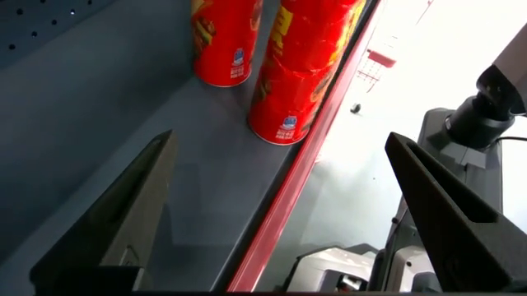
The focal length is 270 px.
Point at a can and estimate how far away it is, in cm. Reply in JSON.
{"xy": [224, 19], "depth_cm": 22.5}
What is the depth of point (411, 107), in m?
1.767
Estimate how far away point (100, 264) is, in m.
0.065
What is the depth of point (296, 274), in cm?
93.8
